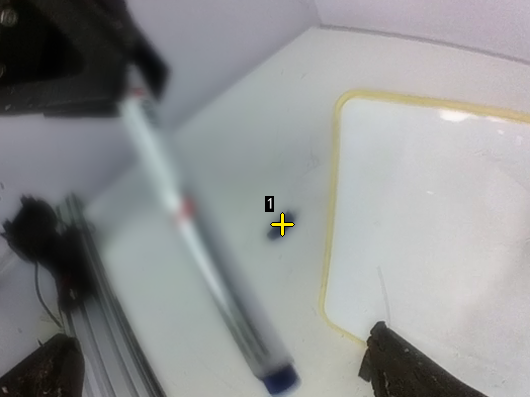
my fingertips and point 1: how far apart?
13.3 inches
